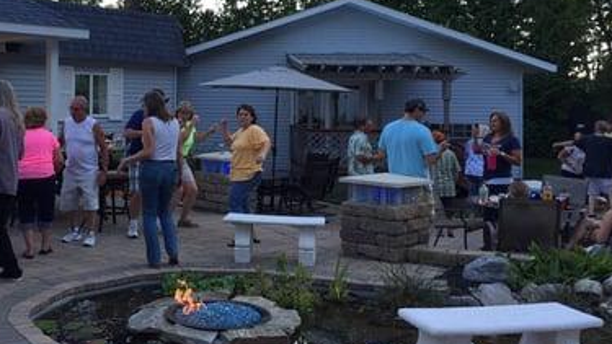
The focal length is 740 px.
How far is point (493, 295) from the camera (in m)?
5.840
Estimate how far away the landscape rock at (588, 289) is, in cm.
586.5
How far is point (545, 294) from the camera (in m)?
5.703
